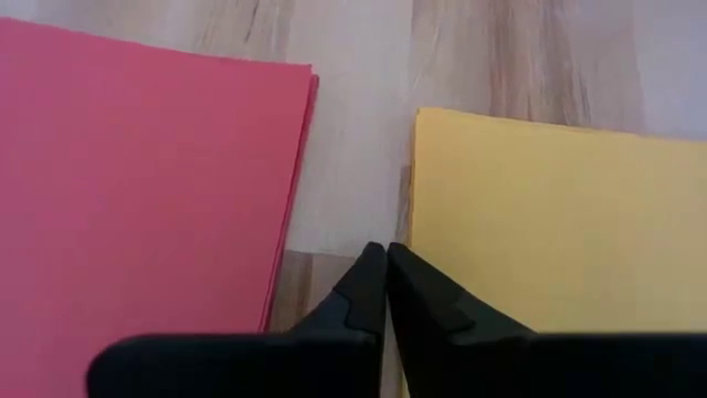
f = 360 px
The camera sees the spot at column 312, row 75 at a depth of 0.115 metres.
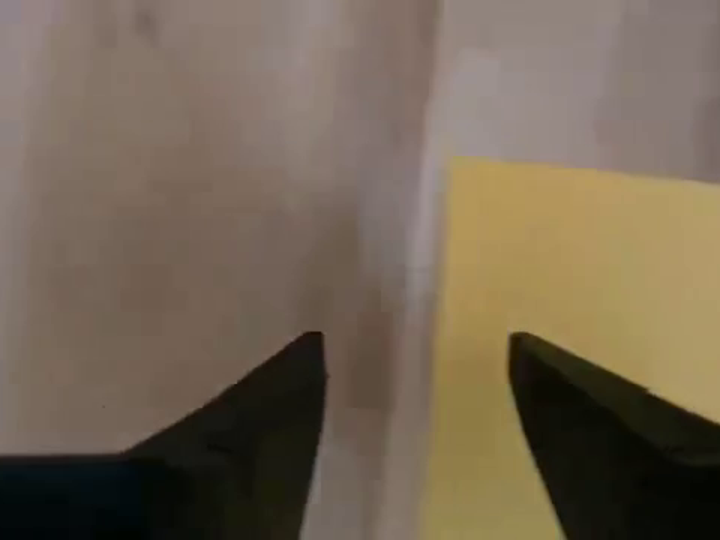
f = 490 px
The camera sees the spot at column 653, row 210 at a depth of 0.127 metres.
